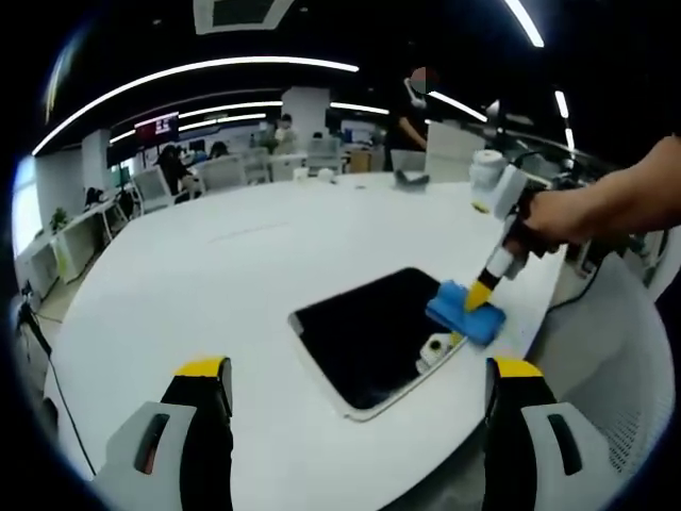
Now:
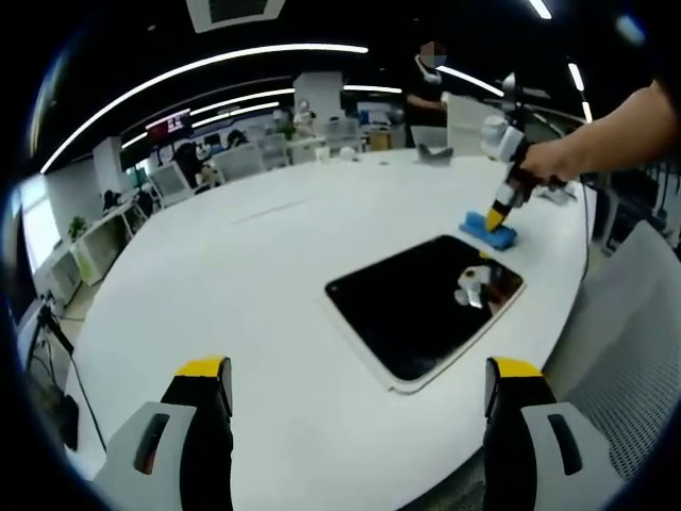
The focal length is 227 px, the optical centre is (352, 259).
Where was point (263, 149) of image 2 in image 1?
[245, 161]
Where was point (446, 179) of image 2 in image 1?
[421, 208]
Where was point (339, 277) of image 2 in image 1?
[305, 307]
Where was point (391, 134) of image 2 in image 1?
[371, 155]
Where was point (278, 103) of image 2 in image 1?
[265, 115]
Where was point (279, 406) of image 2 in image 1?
[246, 425]
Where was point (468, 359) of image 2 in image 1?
[420, 391]
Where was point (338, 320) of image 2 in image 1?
[302, 350]
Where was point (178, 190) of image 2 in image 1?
[158, 194]
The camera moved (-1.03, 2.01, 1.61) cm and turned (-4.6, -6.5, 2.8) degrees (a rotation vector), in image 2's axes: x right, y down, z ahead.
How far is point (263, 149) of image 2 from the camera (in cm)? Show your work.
Same point in image 1: (245, 161)
Lens distortion: too large to triangulate
Depth by eye ~ 241.5 cm
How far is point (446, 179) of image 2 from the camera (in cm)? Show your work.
Same point in image 1: (421, 208)
Lens distortion: too large to triangulate
Depth by eye ~ 67.5 cm
